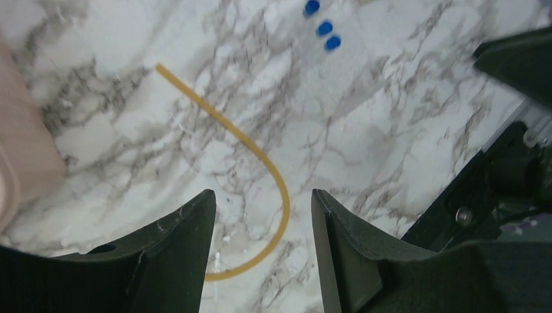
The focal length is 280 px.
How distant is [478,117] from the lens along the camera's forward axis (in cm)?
43.6

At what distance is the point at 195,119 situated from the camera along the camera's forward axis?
323 millimetres

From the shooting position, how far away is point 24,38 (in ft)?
0.911

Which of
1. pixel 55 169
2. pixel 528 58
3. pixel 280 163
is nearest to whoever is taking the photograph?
pixel 528 58

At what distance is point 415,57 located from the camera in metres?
0.402

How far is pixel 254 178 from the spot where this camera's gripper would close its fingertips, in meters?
0.195

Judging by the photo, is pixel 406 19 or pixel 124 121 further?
pixel 406 19

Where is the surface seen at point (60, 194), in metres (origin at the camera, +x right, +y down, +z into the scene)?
(-0.226, 0.036, 0.288)

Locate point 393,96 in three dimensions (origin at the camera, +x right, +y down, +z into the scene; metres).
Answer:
(0.161, -0.089, 0.393)

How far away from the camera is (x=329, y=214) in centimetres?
10.7

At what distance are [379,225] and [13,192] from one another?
1.246 ft

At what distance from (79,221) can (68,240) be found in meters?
0.023

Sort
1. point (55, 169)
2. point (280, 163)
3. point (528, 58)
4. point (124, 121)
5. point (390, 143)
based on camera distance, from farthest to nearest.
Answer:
point (390, 143), point (280, 163), point (124, 121), point (55, 169), point (528, 58)

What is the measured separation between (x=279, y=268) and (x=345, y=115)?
215 mm

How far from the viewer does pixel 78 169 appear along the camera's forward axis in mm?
292

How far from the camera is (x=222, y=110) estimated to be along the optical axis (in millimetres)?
331

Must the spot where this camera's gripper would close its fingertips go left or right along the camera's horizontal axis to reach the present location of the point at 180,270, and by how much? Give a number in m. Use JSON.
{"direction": "left", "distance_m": 0.025}

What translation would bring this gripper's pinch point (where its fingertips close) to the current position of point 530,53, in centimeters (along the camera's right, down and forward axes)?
(14.8, -7.8, 0.6)

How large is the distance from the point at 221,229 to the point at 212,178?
0.201 ft

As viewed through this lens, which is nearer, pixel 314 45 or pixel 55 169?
pixel 55 169

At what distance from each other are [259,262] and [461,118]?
14.44 inches

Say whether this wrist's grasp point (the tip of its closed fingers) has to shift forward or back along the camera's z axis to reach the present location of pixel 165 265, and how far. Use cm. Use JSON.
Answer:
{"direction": "back", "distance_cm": 7.1}

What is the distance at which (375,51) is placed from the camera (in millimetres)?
384

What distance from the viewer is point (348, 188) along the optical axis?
0.377m

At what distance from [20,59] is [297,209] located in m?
0.334

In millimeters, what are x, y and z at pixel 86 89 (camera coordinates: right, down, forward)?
(-202, -74, 293)

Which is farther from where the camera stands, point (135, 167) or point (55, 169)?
point (135, 167)
